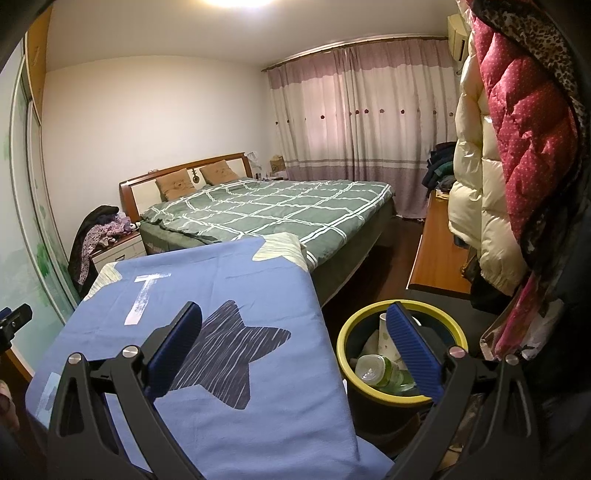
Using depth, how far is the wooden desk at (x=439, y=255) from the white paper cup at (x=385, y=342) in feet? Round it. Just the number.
2
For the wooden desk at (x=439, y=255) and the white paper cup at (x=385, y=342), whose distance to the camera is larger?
wooden desk
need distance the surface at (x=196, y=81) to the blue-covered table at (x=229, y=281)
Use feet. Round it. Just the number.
11
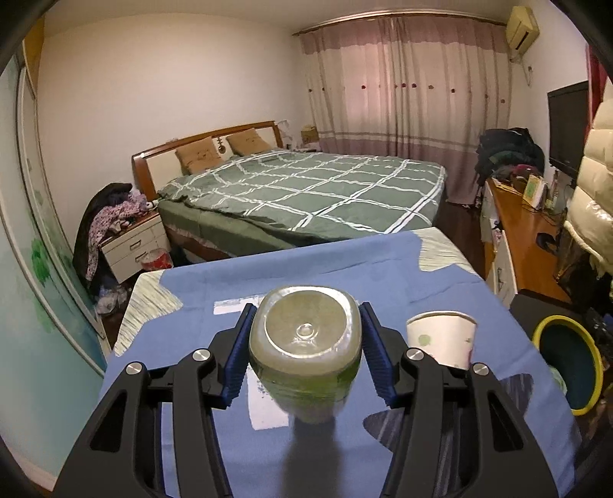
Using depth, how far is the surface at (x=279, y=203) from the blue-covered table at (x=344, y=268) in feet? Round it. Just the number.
3
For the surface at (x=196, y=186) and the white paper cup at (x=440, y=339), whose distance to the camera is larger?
surface at (x=196, y=186)
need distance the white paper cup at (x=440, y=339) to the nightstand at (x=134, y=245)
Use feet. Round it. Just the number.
7
